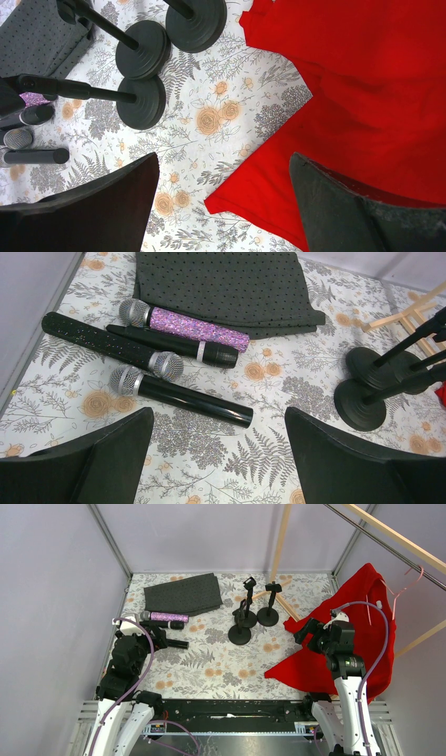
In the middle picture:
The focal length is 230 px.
[INFO] the grey dotted cloth near [227, 284] distance along gripper axis: 16 inches
[INFO] the purple glitter microphone near [194, 329] left or right of hand: Left
[INFO] end effector to the purple glitter microphone near [194, 329] axial: 10 inches
